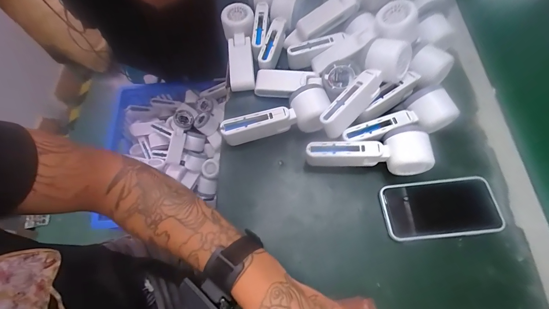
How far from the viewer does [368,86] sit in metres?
0.363

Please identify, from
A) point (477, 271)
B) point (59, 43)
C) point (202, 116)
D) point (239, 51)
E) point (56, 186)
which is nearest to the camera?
point (56, 186)

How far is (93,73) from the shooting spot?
1.288 metres

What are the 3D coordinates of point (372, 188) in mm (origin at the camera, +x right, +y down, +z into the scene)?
(138, 48, 374)

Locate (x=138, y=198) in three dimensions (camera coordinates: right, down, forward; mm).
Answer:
(-153, 50, 300)

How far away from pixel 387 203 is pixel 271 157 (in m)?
0.174

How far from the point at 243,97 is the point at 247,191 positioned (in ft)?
0.516

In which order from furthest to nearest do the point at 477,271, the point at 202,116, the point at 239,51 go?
the point at 202,116 → the point at 239,51 → the point at 477,271

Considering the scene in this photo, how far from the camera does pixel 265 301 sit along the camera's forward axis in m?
0.245

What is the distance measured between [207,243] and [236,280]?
4.9 cm

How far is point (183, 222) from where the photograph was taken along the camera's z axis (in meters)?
0.290

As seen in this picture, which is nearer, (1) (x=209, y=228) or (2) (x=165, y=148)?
(1) (x=209, y=228)

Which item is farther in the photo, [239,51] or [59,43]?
[59,43]

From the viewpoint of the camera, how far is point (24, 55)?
1.005 m

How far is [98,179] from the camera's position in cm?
29.4

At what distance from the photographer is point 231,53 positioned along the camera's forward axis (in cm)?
44.5

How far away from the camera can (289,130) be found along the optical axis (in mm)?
409

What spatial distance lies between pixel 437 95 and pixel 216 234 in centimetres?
34.4

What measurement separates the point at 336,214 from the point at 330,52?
0.259 m

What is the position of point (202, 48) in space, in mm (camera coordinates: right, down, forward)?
(-200, -296, 744)

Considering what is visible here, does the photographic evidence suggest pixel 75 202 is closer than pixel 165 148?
Yes

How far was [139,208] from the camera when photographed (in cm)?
29.7

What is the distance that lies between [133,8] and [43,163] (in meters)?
0.439
